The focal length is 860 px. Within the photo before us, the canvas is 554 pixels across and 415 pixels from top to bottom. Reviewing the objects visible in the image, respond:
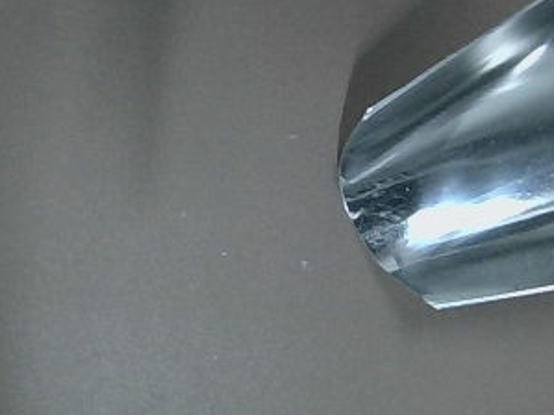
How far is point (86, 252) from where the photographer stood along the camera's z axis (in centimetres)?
27.7

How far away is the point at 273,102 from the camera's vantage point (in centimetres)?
27.6

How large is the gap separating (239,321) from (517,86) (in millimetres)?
117

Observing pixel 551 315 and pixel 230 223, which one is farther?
pixel 551 315

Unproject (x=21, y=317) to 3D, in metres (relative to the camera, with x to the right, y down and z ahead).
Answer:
(-0.083, 0.036, 0.278)

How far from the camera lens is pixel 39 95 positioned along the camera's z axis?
26.6cm

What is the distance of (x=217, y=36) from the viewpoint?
270mm

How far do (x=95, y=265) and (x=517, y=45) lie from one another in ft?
0.488

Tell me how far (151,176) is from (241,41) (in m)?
0.052

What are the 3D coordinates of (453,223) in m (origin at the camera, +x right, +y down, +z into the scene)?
(0.056, 0.005, 0.274)

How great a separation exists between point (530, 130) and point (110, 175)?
0.132 m

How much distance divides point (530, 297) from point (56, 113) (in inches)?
6.77

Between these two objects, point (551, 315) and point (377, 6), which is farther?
point (551, 315)

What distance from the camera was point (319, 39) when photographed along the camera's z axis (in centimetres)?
27.4

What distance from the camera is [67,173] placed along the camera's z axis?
0.272m

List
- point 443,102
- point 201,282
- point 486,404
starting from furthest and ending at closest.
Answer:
1. point 486,404
2. point 201,282
3. point 443,102

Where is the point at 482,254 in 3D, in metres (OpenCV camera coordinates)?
(0.067, 0.015, 0.276)

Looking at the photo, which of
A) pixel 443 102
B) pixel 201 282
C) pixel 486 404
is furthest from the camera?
pixel 486 404

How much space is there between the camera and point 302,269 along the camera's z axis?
0.941 feet

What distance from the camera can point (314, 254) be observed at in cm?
28.7

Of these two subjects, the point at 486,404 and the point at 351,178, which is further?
the point at 486,404

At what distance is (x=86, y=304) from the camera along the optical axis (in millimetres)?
280

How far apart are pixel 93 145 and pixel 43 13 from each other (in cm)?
4.2
